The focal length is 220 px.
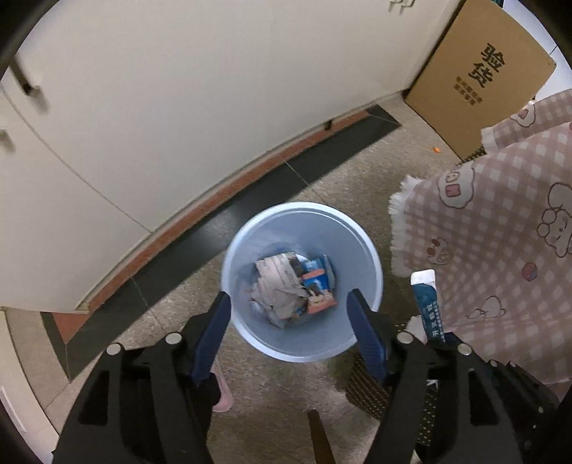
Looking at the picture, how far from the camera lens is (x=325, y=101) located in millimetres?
541

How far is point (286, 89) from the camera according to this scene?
0.398 m

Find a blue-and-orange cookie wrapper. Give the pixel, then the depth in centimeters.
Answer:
(318,289), 48.2 centimeters

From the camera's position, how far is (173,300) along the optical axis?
0.518 meters

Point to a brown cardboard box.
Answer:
[479, 75]

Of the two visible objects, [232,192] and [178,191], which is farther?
[232,192]

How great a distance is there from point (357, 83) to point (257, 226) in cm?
57.6

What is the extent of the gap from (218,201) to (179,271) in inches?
8.97

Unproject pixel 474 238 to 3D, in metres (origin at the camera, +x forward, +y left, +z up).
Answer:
(0.207, -0.242, 0.001)

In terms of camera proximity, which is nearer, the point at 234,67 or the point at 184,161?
the point at 234,67

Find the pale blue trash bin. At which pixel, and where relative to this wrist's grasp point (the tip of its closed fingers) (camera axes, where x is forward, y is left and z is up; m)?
[250,228], offset (0.195, 0.055, 0.050)

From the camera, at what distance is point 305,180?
0.654 metres

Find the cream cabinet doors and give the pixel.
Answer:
(150, 107)

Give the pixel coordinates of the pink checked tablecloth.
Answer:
[501, 250]

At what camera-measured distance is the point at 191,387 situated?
6.2cm

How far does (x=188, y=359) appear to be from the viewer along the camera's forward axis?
0.222ft

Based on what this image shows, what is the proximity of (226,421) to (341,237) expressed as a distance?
579 mm

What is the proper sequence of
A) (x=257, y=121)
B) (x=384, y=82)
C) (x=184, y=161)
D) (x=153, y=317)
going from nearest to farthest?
(x=184, y=161) → (x=257, y=121) → (x=153, y=317) → (x=384, y=82)

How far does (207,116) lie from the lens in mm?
331

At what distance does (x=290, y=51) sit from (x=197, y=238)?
20.22 inches

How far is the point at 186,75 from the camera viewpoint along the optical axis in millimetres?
226

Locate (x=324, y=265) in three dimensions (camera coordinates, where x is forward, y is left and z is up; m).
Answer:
(0.493, -0.084, -0.060)
